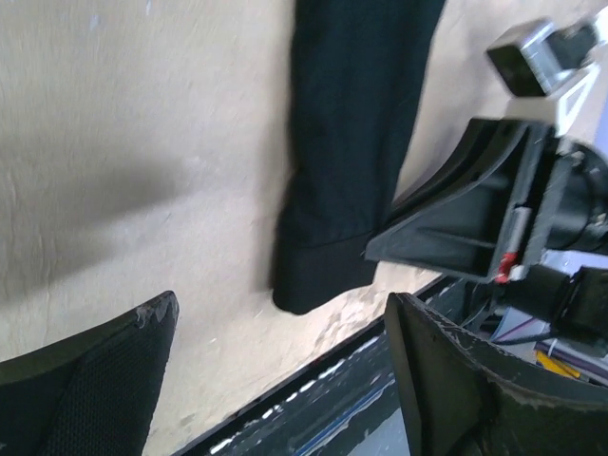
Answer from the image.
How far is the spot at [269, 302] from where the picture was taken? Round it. about 9 in
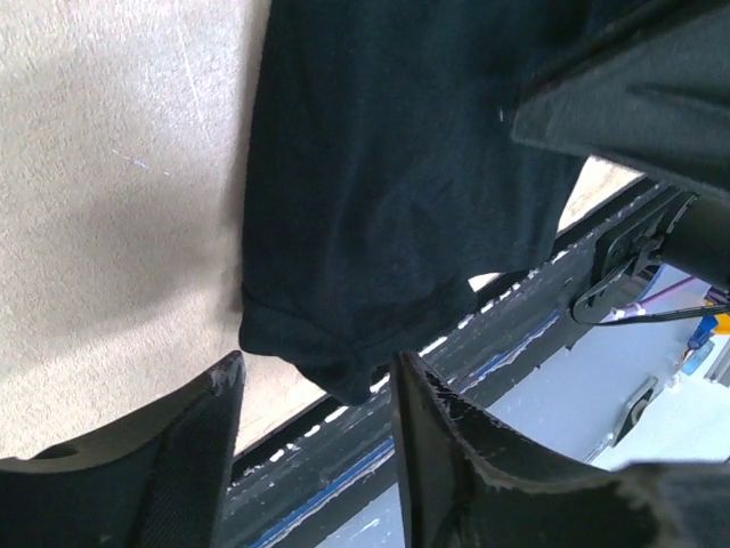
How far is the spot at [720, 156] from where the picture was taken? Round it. about 6 in
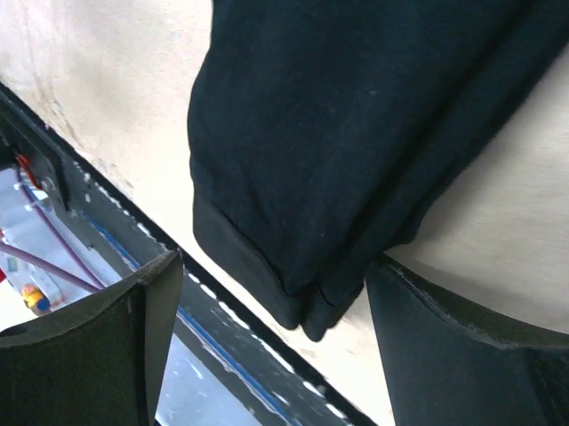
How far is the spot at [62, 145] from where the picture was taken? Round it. about 13 in
